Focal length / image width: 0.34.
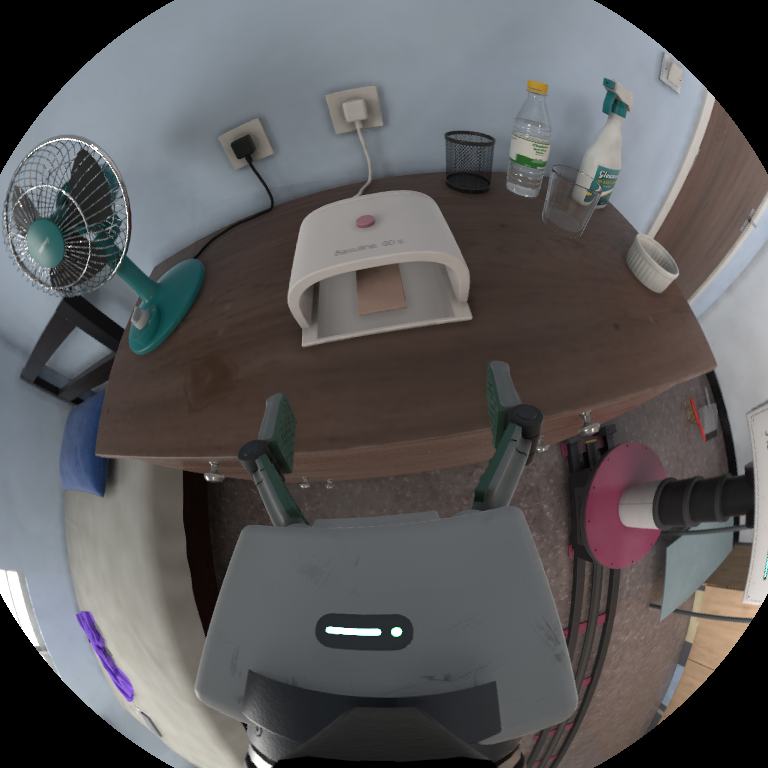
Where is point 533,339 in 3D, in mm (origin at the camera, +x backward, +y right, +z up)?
(-232, 149, 44)

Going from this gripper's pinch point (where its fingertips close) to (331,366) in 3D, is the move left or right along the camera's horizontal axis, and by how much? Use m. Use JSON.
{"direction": "left", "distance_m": 0.052}

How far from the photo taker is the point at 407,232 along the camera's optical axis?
200mm

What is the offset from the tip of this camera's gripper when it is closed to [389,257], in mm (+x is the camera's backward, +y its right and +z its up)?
(-34, 3, 108)

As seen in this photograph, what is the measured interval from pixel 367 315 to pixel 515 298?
0.532 feet

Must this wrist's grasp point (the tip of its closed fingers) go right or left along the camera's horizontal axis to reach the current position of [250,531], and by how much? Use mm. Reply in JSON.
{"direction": "left", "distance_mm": 38}

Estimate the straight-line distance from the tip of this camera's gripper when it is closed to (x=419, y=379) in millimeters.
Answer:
82

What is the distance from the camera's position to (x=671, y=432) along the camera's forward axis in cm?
80.3

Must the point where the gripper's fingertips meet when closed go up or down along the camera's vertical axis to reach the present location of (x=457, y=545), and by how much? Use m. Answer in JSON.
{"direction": "down", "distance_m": 0.028}

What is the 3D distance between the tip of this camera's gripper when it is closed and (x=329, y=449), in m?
0.094

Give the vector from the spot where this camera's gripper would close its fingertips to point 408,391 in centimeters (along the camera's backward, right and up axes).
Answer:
(-7.3, 2.0, 0.1)

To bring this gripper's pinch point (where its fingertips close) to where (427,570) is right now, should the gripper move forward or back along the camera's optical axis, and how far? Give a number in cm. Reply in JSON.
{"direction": "back", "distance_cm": 11.4}

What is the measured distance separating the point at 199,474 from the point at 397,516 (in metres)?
1.080

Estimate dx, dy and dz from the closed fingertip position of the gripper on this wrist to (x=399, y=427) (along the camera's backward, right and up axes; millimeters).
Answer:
(-62, 12, -29)

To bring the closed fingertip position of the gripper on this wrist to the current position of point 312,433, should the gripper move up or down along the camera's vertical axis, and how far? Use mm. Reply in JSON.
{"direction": "down", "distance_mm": 37}

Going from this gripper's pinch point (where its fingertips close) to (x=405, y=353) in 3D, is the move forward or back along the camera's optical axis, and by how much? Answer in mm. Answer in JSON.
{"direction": "forward", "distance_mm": 87}

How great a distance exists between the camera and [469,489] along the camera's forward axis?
93.5 centimetres

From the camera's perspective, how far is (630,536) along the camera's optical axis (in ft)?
1.705

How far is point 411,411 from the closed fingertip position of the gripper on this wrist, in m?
0.071

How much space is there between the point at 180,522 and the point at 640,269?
1.329 m
